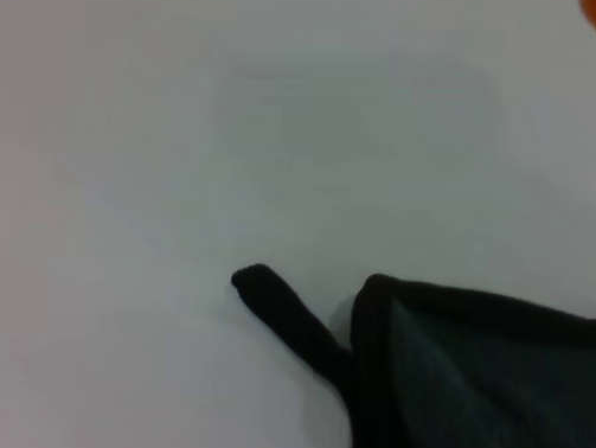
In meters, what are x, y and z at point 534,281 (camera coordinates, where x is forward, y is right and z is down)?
(0.232, 0.076, 0.019)

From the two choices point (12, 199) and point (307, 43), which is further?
point (307, 43)

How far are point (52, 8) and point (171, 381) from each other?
166 mm

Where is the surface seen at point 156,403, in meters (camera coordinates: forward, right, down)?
(0.212, -0.041, 0.053)

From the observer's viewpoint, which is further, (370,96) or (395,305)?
(370,96)

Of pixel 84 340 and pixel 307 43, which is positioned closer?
pixel 84 340

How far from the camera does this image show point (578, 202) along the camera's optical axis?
0.816ft

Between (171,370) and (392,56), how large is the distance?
5.83 inches

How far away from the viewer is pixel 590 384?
209 mm

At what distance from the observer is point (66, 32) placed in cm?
28.8

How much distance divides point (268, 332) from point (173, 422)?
3.9cm

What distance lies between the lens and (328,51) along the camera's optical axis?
28.4cm

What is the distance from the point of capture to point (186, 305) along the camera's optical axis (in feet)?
0.747

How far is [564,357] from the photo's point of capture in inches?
8.40

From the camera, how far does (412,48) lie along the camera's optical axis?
0.936ft

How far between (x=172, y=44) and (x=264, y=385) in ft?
0.470

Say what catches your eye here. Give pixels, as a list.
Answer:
- rag (502, 416)

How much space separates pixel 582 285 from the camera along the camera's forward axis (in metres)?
0.232
